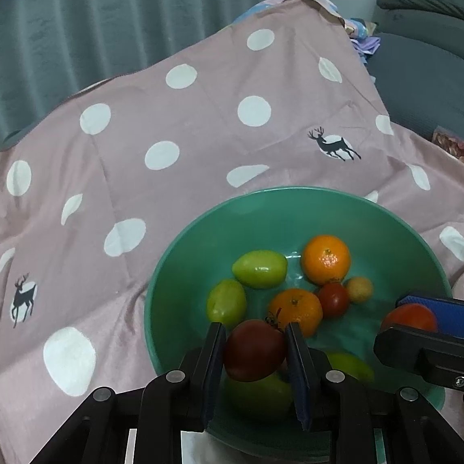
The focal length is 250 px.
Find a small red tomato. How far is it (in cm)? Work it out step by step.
Pixel: (333, 299)
Endpoints: (329, 283), (339, 317)
Span in pixels = √((339 - 329)² + (317 - 283)²) = 35 px
Physical span ≈ 3.0 cm
Distance from the camera = focal length × physical span / span in pixels = 250 × 3.0 / 35 = 21.4 cm
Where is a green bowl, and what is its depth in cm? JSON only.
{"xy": [185, 272], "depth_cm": 19.1}
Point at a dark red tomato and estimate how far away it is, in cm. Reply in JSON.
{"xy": [254, 349], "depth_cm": 10.3}
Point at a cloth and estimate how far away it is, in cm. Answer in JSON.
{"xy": [96, 191], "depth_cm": 36.7}
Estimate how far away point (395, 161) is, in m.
0.414
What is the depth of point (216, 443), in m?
0.126
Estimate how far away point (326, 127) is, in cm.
43.2
